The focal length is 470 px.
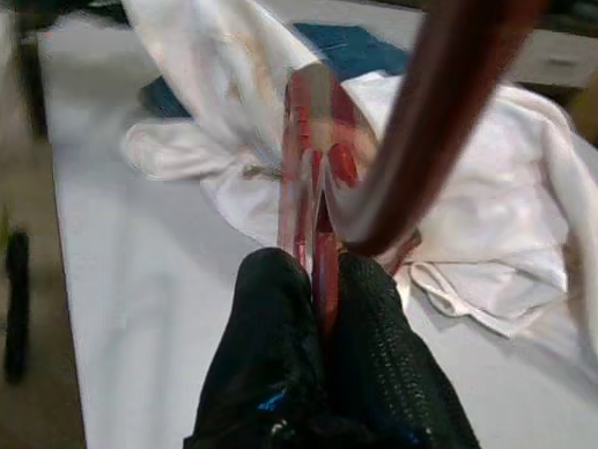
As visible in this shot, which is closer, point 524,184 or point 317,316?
point 317,316

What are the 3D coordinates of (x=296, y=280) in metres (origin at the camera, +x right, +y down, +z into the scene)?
(0.000, 0.009, 0.075)

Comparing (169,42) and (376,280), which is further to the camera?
(169,42)

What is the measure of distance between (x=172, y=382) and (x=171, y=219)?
11.9cm

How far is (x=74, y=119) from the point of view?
1.195 feet

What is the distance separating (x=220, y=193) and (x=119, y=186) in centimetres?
7.1

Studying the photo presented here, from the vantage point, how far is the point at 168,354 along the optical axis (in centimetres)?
24.7

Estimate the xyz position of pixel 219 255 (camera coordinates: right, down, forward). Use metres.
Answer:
(-0.053, 0.020, 0.307)

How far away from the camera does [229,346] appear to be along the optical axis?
65mm

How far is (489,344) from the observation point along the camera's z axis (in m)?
0.317

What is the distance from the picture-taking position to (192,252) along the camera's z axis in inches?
11.88

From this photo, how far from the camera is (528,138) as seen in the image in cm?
32.8

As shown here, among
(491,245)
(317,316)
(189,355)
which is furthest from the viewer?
(491,245)

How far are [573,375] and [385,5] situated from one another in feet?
2.238

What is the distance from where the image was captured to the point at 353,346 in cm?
6.6

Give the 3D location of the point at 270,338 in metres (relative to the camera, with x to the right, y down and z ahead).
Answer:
(-0.004, 0.015, 0.063)

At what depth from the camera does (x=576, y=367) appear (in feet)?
1.055

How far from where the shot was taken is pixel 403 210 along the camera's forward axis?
6.5 cm

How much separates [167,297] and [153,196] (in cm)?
8.8

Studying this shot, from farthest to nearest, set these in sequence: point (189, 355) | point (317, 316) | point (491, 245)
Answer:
point (491, 245) > point (189, 355) > point (317, 316)

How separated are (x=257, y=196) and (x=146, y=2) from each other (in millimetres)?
140

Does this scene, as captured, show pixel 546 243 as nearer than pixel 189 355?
No

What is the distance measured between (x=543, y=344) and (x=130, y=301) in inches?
10.82
